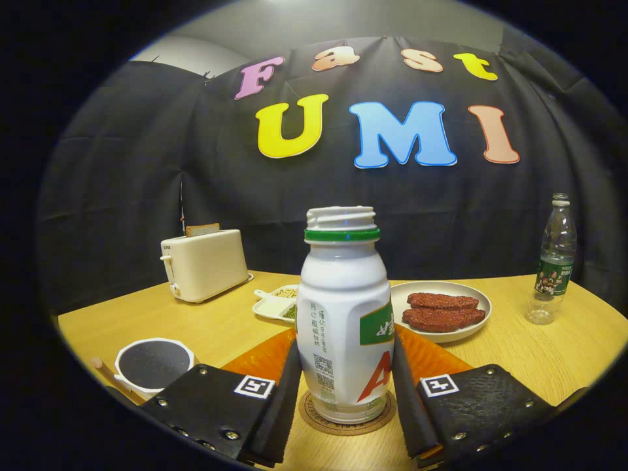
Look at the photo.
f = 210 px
[INFO] camera range to the spot at pixel (367, 318): 8.4cm
[INFO] camera range to the spot at pixel (507, 320): 18.4cm
[INFO] camera range to the spot at pixel (531, 260): 41.7cm
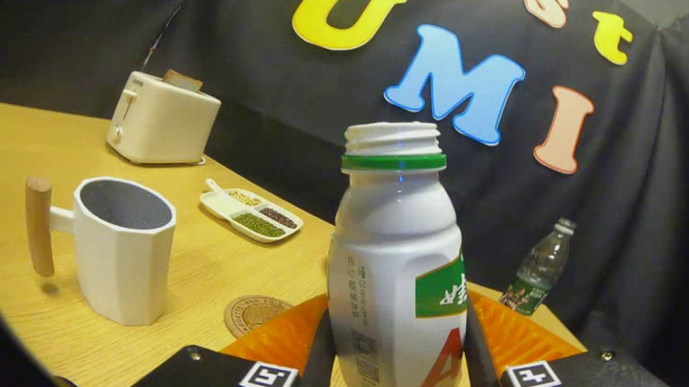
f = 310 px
[INFO] camera range to the spot at pixel (606, 280): 60.3cm
[INFO] camera range to the spot at pixel (466, 159): 71.4cm
[INFO] camera range to the spot at pixel (251, 350): 8.6cm
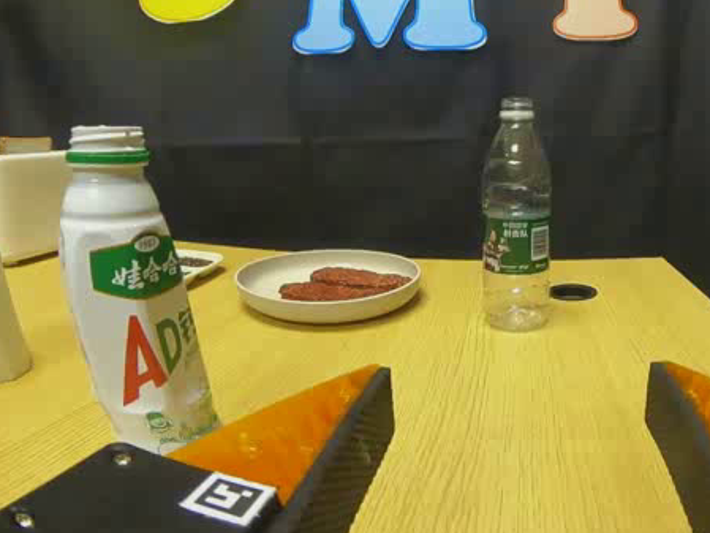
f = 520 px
[INFO] camera range to the spot at pixel (669, 500): 19.0cm
[INFO] camera range to the spot at pixel (419, 168): 83.2cm
[INFO] camera range to the spot at pixel (562, 472): 23.6cm
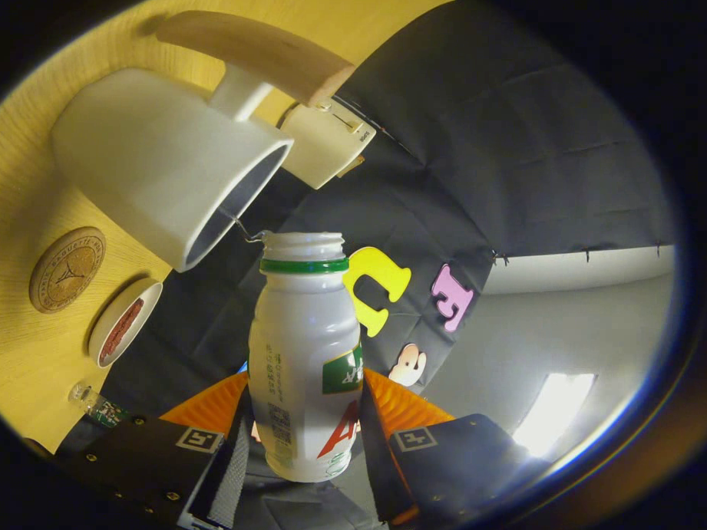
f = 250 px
[INFO] camera range to the spot at pixel (293, 302): 9.1cm
[INFO] camera range to the spot at pixel (336, 294): 9.8cm
[INFO] camera range to the spot at pixel (193, 439): 4.8cm
